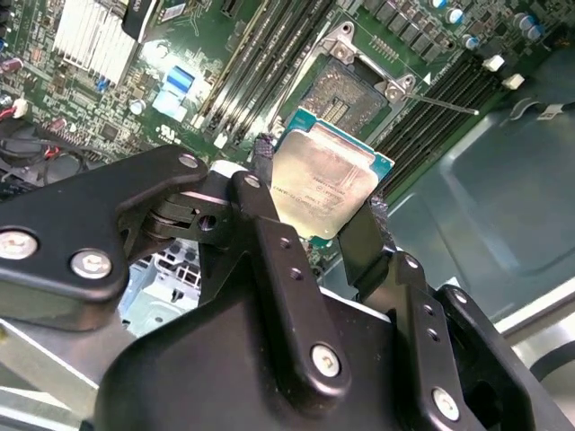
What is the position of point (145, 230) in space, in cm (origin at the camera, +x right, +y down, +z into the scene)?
(-3.9, 0.5, 9.9)

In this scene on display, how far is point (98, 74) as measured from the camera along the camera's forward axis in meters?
0.248

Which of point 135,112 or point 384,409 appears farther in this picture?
point 135,112

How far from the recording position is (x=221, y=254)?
110mm

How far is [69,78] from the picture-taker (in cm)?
25.1

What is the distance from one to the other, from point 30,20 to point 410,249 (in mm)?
299

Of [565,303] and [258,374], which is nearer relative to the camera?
[258,374]

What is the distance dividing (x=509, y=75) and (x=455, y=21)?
5.0 centimetres

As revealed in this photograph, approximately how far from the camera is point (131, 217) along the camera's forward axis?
8.2 centimetres

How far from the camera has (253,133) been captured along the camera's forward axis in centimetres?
27.0

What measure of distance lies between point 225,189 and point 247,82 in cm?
15.9

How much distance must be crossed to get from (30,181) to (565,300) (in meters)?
0.357

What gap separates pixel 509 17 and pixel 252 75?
16.7 cm

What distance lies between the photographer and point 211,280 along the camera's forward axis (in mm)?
101

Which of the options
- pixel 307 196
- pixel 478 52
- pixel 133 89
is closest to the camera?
pixel 307 196

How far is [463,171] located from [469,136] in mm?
32

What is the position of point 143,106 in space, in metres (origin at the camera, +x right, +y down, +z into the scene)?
(-0.105, -0.079, 0.260)

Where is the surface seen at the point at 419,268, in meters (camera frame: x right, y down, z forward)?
(0.045, 0.019, 0.120)

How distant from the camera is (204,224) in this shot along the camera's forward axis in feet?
0.348

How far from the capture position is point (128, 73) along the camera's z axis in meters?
0.248

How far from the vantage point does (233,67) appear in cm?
24.1

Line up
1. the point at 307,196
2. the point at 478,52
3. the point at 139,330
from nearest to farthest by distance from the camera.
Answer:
the point at 307,196 < the point at 478,52 < the point at 139,330

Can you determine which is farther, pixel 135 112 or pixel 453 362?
pixel 135 112
